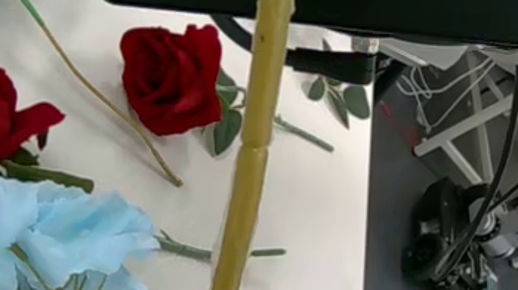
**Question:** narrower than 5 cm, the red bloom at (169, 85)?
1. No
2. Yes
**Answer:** 1

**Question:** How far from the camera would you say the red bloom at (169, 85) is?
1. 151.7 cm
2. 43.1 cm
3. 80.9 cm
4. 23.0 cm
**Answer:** 2

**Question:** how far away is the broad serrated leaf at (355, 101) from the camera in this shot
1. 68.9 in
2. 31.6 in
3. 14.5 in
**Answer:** 2

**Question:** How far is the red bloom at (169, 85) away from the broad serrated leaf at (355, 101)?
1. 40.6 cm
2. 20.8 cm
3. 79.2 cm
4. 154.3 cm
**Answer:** 1

